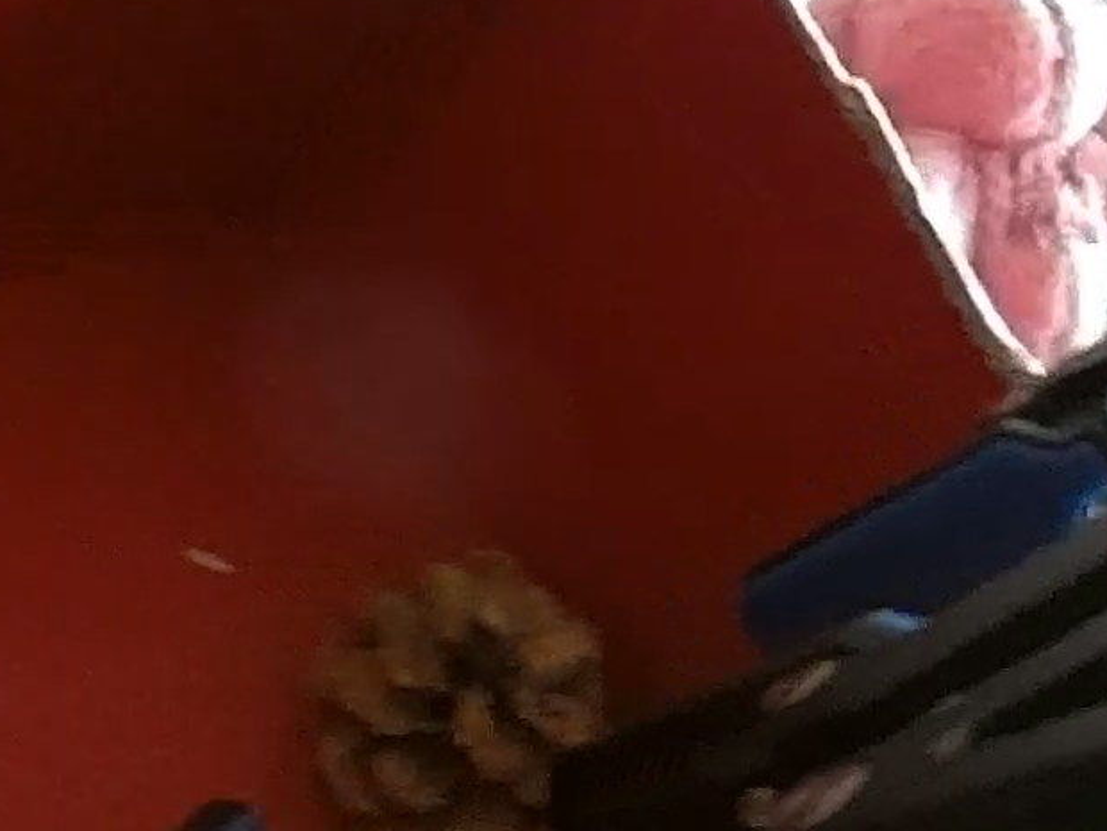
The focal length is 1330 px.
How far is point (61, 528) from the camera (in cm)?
21.9
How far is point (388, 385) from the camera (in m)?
0.256
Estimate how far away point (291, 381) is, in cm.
25.5
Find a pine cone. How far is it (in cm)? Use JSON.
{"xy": [457, 683], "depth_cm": 21.0}
